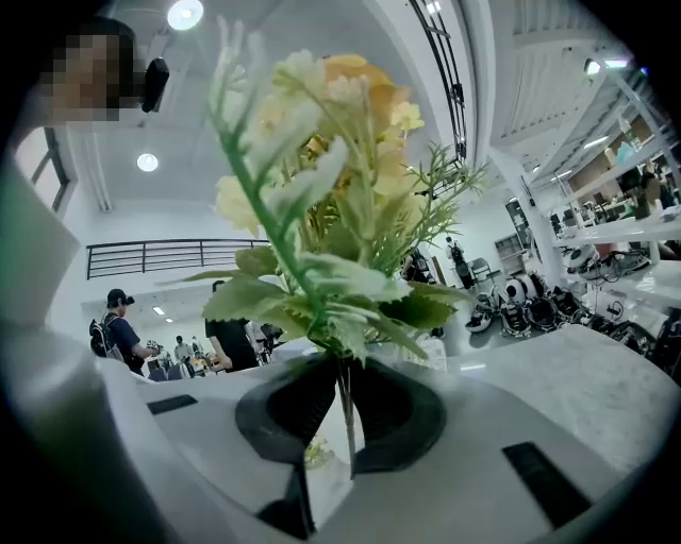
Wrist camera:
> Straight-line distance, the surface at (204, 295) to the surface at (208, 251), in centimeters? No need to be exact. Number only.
124
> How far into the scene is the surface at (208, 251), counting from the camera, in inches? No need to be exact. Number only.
140
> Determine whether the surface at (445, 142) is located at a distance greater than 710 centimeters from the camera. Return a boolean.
False
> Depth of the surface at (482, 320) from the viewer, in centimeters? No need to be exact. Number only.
175
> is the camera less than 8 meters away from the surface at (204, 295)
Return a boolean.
True
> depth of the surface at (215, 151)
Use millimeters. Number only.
3064
